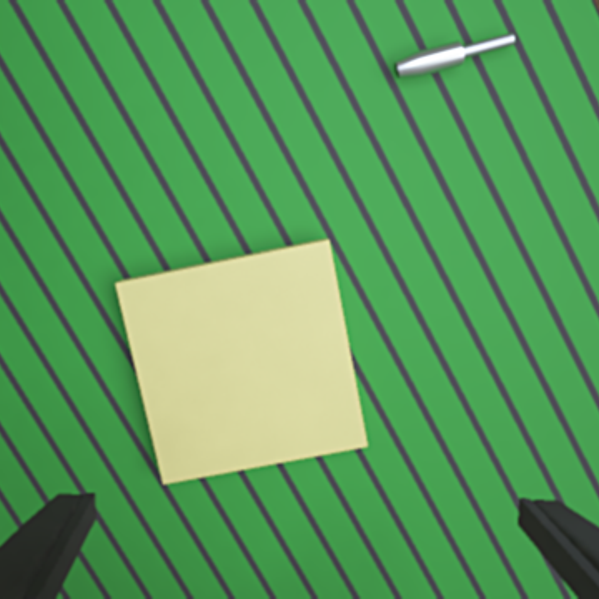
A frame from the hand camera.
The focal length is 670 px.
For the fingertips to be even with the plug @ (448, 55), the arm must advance 11 cm.
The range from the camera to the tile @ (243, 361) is 23 cm.
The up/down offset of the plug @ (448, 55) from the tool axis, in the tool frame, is 10 cm up.
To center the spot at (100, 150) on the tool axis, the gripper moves 6 cm left and 7 cm up.
